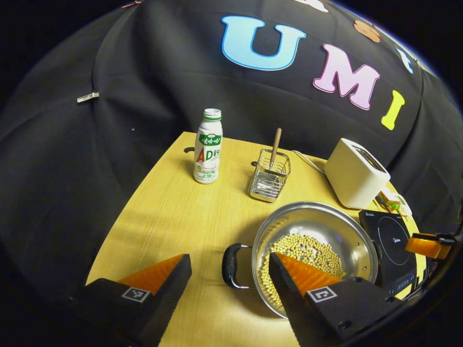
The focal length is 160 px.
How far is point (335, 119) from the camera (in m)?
0.545
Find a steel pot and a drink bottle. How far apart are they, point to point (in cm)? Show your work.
Steel pot: pixel (337, 222), depth ≈ 29.1 cm
Drink bottle: pixel (207, 148), depth ≈ 33.9 cm
Offset in the image plane ≈ 33.7 cm
Depth offset = 33.9 − 29.1 = 4.8 cm
Distance = √(offset in the image plane² + depth offset²) = √(33.7² + 4.8²) = 34.0 cm
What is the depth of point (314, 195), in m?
0.433
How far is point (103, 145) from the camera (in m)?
0.575
